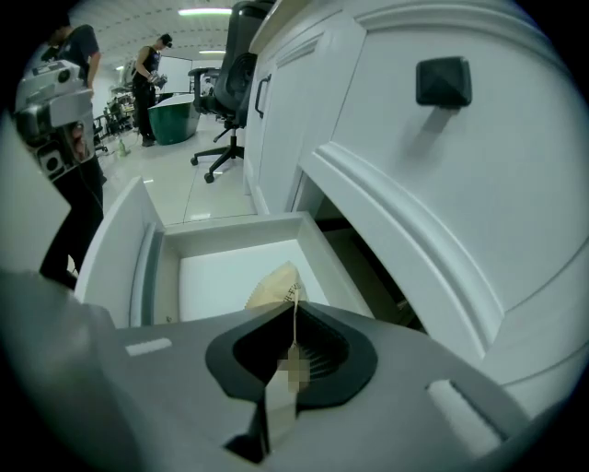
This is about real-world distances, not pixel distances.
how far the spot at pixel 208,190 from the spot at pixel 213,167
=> 17.9cm
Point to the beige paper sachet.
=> 275,288
